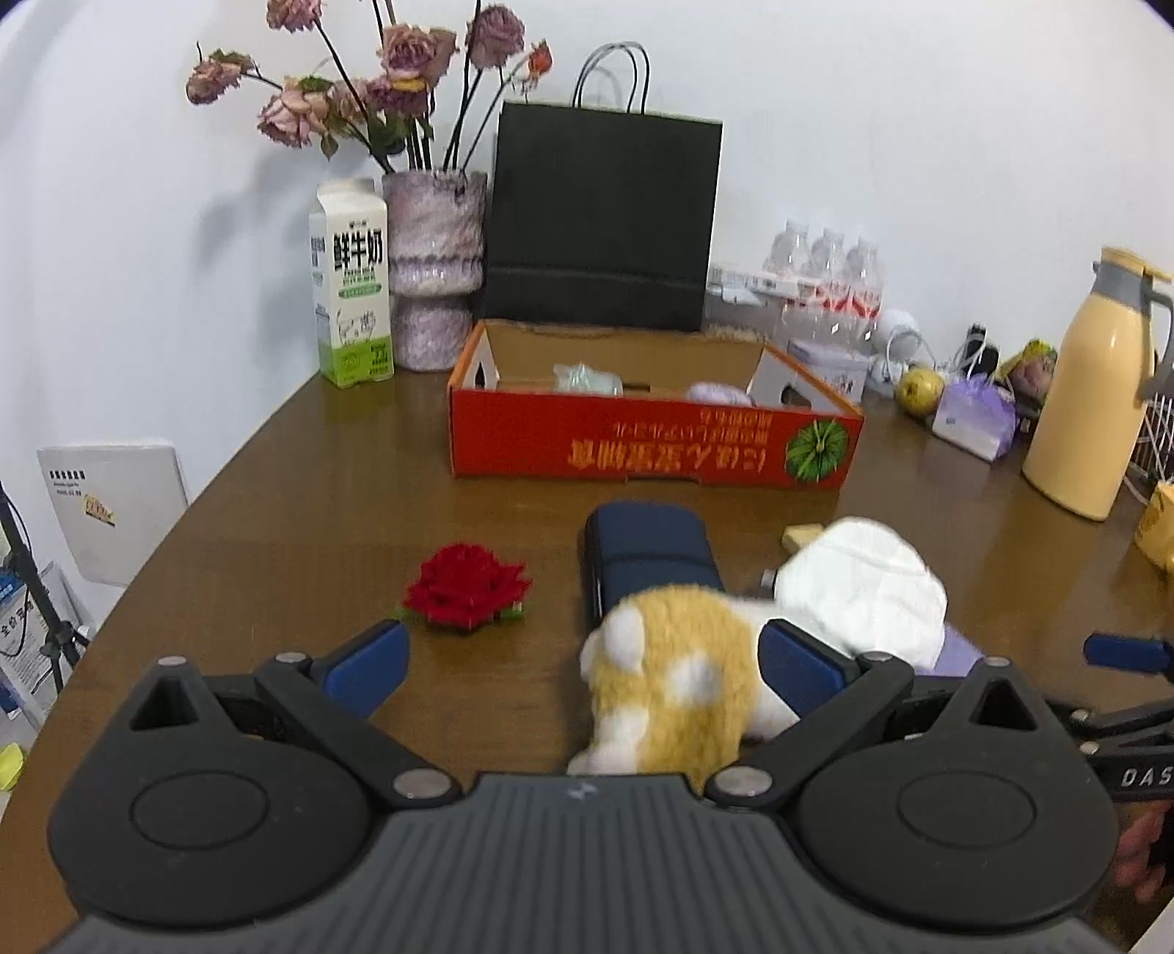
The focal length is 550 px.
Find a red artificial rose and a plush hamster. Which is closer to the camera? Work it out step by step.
Red artificial rose: pixel (468, 595), depth ≈ 25.0 cm
Plush hamster: pixel (676, 683), depth ≈ 16.9 cm
Comparison: 16.9 < 25.0
Answer: plush hamster
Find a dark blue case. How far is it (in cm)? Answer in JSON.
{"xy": [650, 555], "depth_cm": 28.8}
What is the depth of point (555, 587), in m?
0.304
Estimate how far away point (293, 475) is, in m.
0.389
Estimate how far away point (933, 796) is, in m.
0.049
